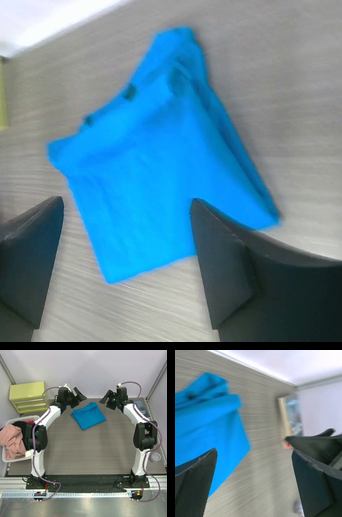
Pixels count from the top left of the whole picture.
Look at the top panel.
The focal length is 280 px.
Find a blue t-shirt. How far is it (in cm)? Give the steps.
Pixel: (158, 185)
Opposite edges: (120, 92), (195, 253)
Span in the image = sqrt((195 - 120)^2 + (253 - 92)^2) = 178 px
Real span: about 20.3 cm
Depth = focal length * real span / span in the image = 280 * 20.3 / 178 = 31.9 cm
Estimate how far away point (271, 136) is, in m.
0.248
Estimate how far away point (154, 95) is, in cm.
27.8
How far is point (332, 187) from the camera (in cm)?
22.2
